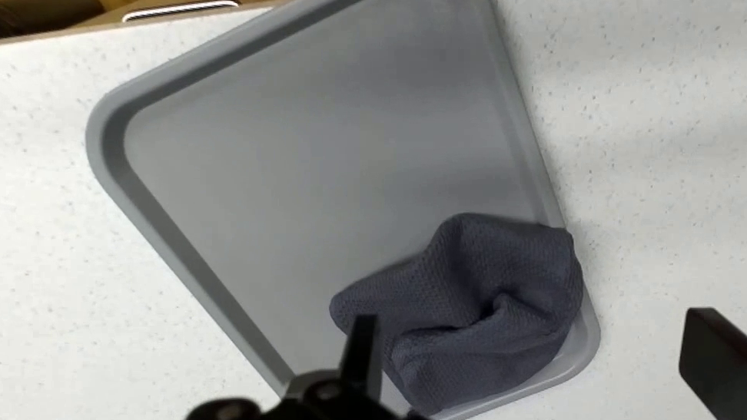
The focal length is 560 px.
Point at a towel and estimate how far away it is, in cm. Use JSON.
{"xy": [483, 299], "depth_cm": 49.8}
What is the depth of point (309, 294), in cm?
48.8
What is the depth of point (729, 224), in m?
0.486
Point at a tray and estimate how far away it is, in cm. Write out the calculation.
Pixel: (275, 169)
Endpoints: (164, 258), (516, 81)
Apparent span = √((516 - 164)² + (258 - 81)²) = 394 px
Actual span ≈ 29.7 cm
Distance from the camera = focal length × actual span / apparent span = 560 × 29.7 / 394 = 42.2 cm
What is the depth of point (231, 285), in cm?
47.4
